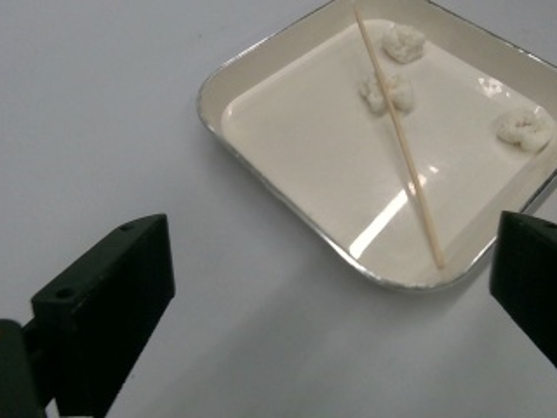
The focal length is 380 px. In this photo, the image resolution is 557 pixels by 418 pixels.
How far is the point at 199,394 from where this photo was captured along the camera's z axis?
13.7 centimetres

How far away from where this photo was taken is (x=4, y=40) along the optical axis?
24.6 centimetres

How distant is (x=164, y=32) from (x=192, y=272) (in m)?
0.165

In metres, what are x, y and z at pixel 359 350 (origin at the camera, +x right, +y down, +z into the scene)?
(0.031, 0.053, 0.141)

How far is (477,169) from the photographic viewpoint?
176 mm

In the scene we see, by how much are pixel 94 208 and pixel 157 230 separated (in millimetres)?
108

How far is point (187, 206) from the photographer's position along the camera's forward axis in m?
0.177

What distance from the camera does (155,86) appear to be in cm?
21.8

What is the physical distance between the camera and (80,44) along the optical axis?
24.1 centimetres

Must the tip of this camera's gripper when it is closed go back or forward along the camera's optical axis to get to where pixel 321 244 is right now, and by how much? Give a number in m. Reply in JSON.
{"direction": "forward", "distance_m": 0.050}

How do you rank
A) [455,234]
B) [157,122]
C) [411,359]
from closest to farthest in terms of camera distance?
[411,359], [455,234], [157,122]

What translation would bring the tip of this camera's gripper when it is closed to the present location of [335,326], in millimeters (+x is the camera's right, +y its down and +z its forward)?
(8, 38, 33)

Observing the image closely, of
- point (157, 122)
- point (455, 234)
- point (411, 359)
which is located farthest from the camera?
point (157, 122)

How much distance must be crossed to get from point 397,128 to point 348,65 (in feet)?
0.172

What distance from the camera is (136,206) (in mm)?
179

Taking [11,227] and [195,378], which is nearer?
[195,378]

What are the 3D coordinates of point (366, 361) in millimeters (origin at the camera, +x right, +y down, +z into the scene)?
(33, 57, 139)

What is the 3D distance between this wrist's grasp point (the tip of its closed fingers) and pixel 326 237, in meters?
0.034

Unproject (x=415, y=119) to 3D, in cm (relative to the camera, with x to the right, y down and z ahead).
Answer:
(7.1, -4.7, 19.3)

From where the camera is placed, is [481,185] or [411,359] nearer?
[411,359]

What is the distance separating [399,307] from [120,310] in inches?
4.31

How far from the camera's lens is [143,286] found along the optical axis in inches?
3.27

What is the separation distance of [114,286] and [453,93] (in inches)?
7.71

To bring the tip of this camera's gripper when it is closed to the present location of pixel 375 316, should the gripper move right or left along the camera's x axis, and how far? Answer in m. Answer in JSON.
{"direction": "right", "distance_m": 0.024}

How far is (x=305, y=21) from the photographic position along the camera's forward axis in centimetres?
21.2

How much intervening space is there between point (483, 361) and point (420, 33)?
17.3 centimetres

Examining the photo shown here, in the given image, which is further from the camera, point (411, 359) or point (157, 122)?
point (157, 122)
